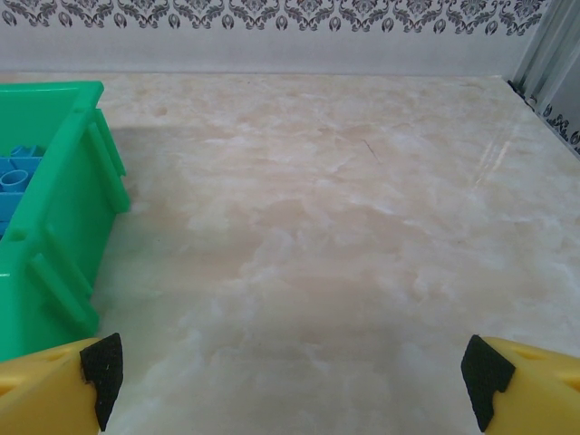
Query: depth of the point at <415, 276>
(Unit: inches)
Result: 8.5 inches
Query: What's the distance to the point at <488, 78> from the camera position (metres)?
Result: 0.412 metres
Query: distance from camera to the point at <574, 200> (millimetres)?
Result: 269 millimetres
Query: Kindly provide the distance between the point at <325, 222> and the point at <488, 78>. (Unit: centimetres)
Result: 31.4 centimetres
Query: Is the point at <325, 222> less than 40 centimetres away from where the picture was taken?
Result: yes
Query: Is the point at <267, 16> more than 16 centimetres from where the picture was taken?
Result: yes
